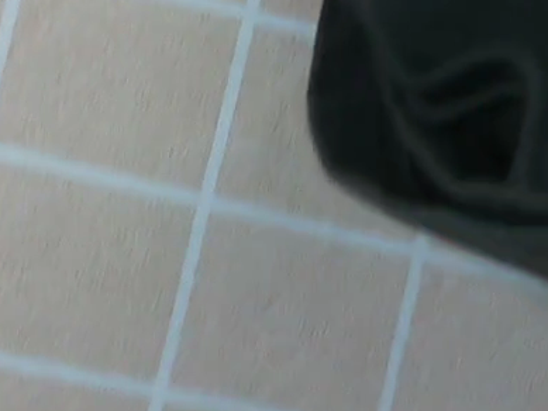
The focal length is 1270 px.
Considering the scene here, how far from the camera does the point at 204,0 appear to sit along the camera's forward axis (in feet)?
0.899

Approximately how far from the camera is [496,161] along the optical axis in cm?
27.1

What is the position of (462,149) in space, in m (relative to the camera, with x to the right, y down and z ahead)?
(0.041, -0.012, 0.271)

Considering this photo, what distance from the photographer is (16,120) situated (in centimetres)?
27.1

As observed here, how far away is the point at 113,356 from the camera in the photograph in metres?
0.272

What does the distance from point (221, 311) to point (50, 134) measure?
0.052m

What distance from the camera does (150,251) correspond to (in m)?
0.273

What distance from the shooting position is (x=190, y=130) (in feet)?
0.898

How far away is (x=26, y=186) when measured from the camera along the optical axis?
271 mm

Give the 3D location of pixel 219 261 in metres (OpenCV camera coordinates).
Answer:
(-0.012, 0.012, 0.274)

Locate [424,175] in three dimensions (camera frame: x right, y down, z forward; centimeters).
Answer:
(3.3, -0.7, 27.3)

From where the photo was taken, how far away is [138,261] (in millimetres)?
273

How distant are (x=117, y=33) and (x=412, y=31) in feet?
0.205

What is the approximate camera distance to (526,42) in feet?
0.892

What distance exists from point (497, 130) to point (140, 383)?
9.3 cm

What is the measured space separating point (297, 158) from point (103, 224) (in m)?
0.043
